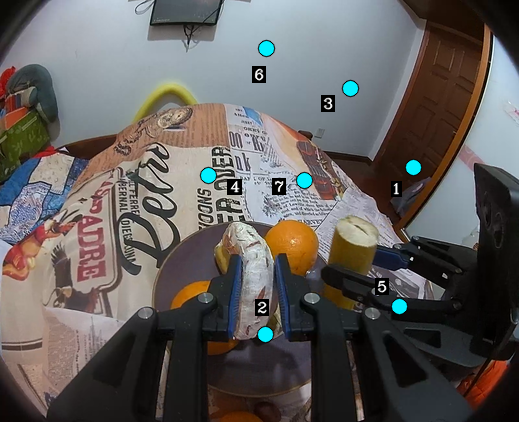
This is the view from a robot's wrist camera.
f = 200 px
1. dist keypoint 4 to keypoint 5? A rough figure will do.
33 centimetres
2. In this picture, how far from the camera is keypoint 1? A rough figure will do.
153 centimetres
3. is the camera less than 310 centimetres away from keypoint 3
Yes
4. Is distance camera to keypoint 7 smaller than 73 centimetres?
Yes
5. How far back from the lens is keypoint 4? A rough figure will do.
34 centimetres
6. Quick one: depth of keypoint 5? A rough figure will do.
8 centimetres
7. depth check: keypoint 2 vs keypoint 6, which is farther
Keypoint 6
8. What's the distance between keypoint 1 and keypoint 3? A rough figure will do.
98 centimetres
